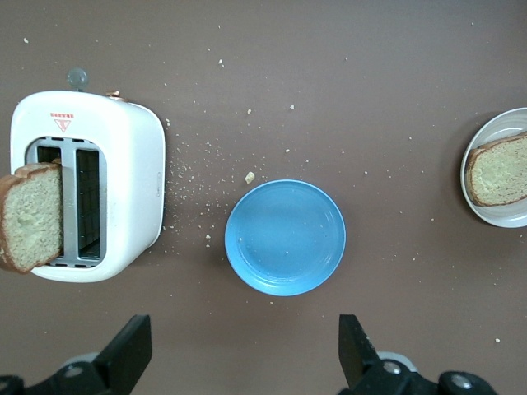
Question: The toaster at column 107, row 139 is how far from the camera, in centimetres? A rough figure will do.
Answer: 35 cm

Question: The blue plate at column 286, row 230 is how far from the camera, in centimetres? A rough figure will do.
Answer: 54 cm

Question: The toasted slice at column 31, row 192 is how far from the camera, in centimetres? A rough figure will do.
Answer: 32 cm

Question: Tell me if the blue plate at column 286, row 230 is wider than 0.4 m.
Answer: No

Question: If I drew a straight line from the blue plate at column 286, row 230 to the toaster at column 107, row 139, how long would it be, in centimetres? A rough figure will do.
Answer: 30 cm

